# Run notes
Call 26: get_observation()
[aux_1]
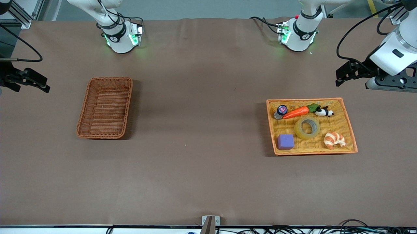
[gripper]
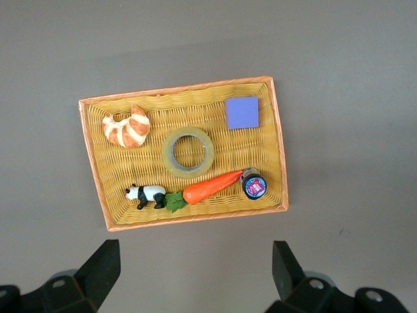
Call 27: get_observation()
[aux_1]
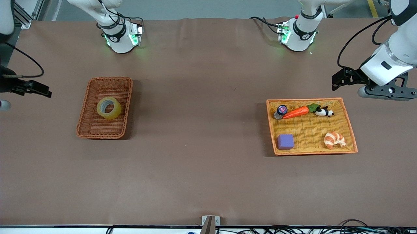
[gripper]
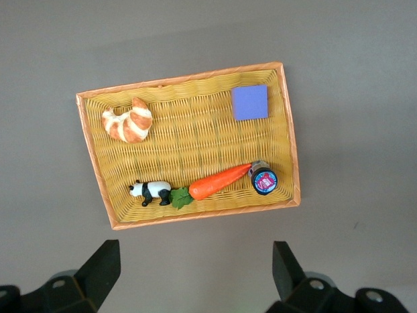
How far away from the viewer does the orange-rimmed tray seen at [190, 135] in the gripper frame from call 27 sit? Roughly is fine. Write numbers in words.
fifty-six centimetres
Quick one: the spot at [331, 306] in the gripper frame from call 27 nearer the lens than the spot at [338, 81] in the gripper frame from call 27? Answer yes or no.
yes
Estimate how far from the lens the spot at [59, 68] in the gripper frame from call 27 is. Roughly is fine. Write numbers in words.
fifty-four centimetres
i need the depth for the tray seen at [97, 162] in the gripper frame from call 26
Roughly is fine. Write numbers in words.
fifty-five centimetres
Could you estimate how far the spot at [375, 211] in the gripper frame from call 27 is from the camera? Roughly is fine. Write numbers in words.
fifty-nine centimetres
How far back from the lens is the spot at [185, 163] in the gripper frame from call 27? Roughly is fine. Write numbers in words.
fifty-seven centimetres
